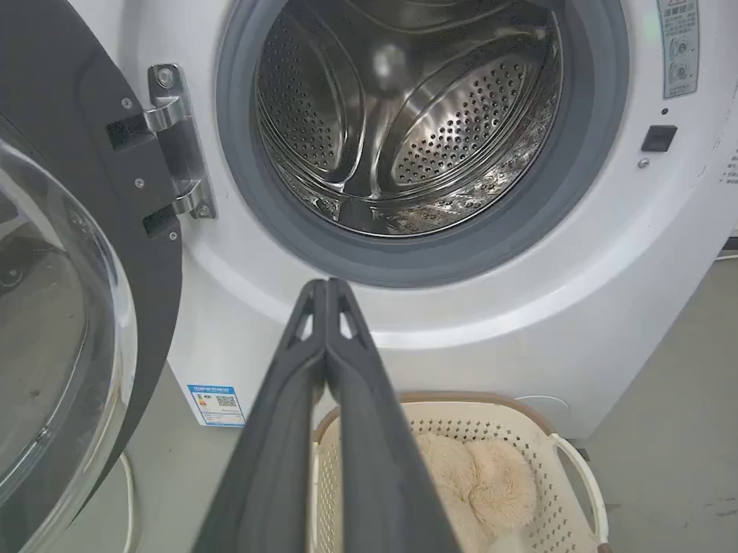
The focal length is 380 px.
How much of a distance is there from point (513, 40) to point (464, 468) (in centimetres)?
64.4

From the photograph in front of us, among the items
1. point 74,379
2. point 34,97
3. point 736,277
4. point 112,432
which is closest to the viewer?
point 34,97

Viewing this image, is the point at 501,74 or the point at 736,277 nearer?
the point at 501,74

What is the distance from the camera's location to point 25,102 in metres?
0.189

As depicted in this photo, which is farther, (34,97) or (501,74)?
(501,74)

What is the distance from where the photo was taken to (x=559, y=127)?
1.169 ft

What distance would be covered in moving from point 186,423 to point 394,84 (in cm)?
68.6

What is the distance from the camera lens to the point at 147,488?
54.1cm

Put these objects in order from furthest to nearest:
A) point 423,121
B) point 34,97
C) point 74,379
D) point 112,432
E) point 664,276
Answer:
point 423,121, point 664,276, point 74,379, point 112,432, point 34,97

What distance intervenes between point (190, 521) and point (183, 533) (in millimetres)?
16

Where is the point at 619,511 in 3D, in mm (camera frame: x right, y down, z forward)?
(348, 329, 543)

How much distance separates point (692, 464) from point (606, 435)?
0.401ft

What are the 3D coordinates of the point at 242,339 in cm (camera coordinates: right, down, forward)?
(-15.9, 7.8, 45.6)

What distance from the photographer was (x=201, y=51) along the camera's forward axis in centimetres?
27.9

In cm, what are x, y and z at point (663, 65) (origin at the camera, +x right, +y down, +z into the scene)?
(22.4, -16.1, 28.8)

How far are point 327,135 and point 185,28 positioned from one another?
439 mm

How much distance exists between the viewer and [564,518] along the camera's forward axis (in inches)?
17.16

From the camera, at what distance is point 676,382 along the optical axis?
28.08 inches

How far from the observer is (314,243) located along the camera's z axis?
0.396m

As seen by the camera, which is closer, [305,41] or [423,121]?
[305,41]

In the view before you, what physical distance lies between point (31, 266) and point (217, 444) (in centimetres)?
47.4

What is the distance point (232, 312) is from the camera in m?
0.427

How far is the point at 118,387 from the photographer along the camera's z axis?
225 mm
